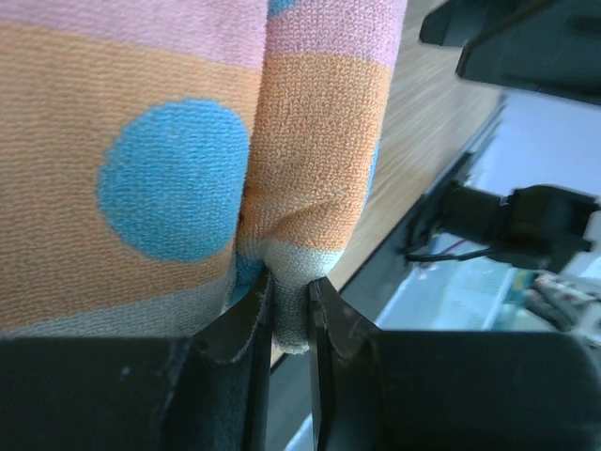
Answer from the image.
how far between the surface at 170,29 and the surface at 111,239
I get 52 mm.

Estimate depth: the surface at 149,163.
It's 91 mm away.

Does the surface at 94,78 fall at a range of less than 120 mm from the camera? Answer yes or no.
yes

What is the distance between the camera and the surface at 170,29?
It's 84 mm away.

